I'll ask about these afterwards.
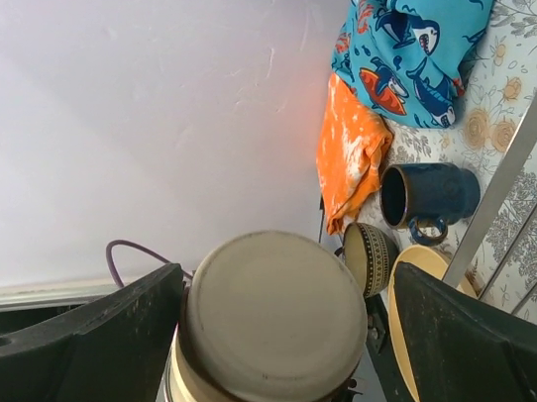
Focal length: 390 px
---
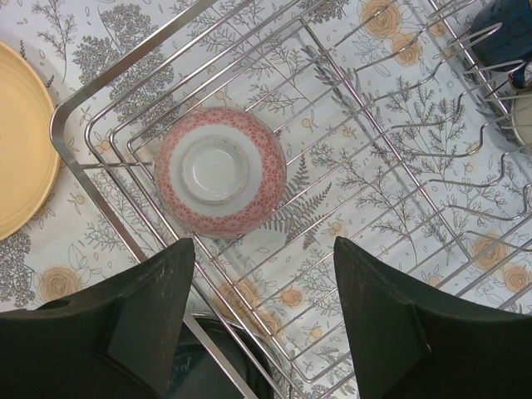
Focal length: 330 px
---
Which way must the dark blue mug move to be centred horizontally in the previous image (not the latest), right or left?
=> left
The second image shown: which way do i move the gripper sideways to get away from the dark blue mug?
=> left
